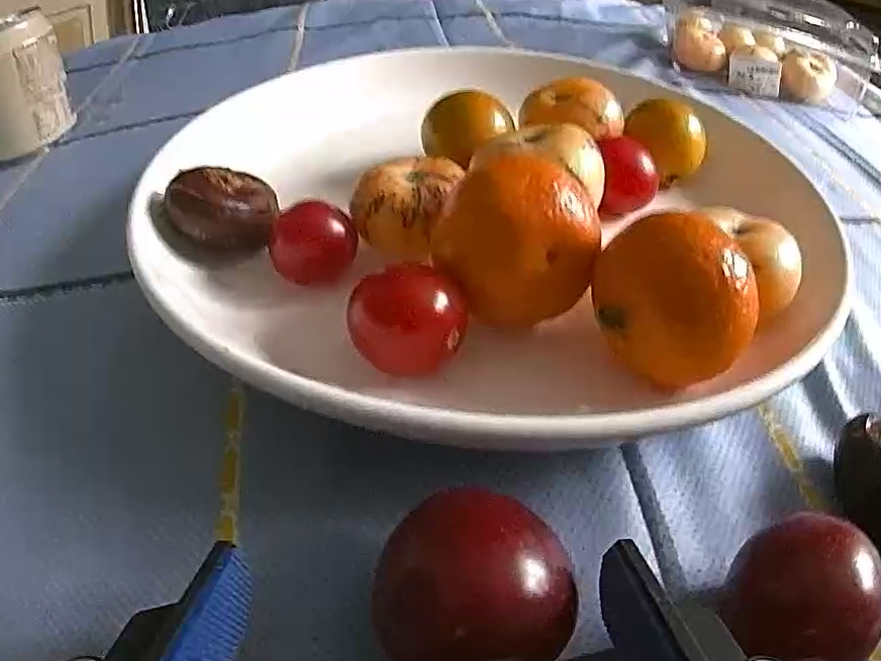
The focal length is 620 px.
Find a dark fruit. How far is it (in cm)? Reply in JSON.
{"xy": [472, 579], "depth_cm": 10.6}
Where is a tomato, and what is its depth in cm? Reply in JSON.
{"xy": [404, 315], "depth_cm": 15.3}
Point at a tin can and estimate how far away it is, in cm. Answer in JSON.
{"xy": [11, 55], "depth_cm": 26.1}
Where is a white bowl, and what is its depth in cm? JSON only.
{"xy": [551, 388], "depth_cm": 16.6}
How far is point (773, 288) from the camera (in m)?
0.162
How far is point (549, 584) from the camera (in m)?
0.109
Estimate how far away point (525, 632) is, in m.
0.105
